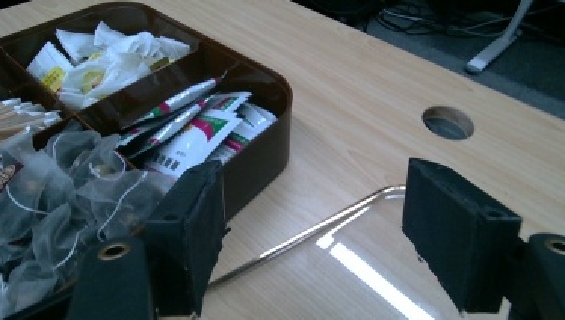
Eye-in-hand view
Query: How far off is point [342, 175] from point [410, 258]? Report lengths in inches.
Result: approx. 3.3 in
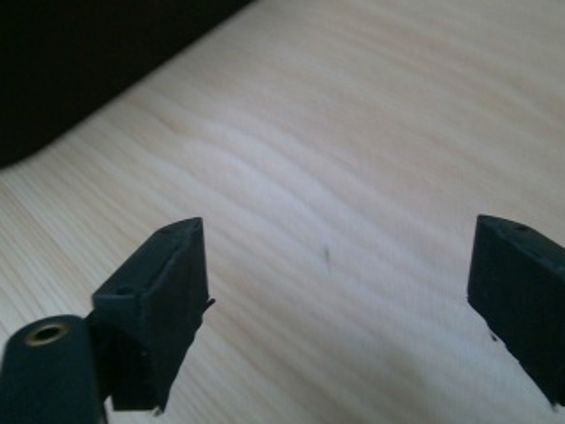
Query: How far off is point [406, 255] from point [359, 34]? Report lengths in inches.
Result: approx. 5.6 in
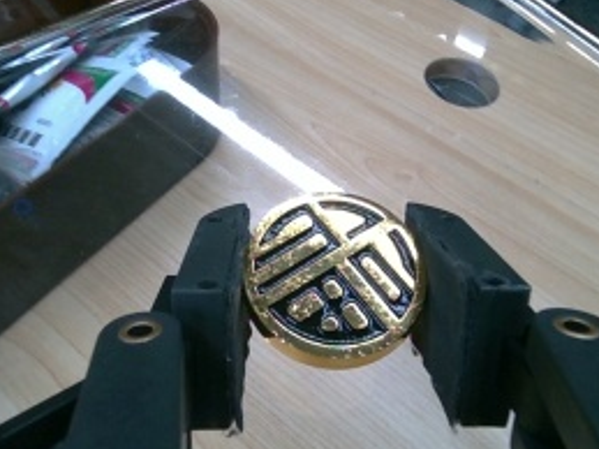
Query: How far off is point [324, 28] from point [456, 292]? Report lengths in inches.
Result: approx. 12.3 in
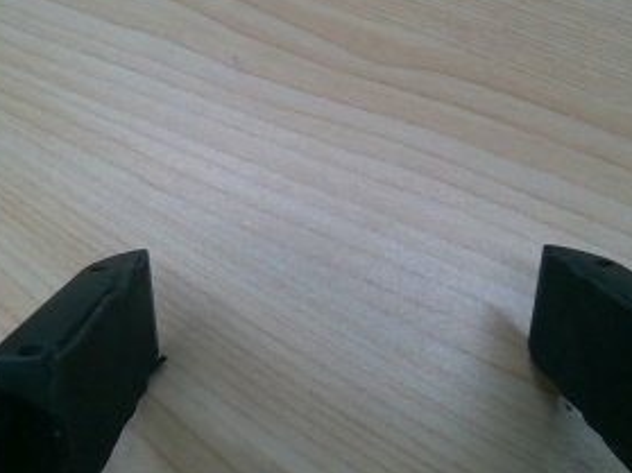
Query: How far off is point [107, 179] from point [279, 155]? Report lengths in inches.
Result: approx. 1.7 in
